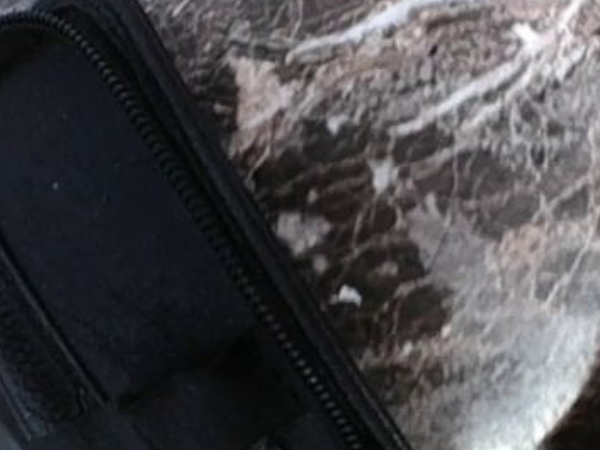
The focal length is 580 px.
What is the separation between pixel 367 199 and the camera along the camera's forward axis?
11.4cm

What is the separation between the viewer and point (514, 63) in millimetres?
104

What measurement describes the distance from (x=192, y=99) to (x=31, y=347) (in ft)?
0.223

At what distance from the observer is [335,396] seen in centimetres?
11.1

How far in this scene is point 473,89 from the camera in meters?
0.107

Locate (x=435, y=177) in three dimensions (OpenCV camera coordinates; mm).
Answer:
(26, -9, 111)

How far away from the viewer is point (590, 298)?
0.354ft

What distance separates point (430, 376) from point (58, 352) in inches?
3.22

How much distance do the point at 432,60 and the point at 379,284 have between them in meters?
0.046

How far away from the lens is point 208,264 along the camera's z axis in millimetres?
115

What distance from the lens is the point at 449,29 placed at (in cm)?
10.6

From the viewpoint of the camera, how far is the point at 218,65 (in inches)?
4.56

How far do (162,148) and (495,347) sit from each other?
7.8 centimetres

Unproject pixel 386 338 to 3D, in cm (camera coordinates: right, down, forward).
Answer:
(1.7, 2.3, 11.7)

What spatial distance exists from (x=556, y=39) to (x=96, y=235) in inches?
4.00

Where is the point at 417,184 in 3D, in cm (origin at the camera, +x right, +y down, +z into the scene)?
(2.3, -0.8, 11.1)

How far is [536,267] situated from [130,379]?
0.290 feet

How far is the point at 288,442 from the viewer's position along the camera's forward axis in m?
0.118

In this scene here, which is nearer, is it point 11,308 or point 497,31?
point 497,31
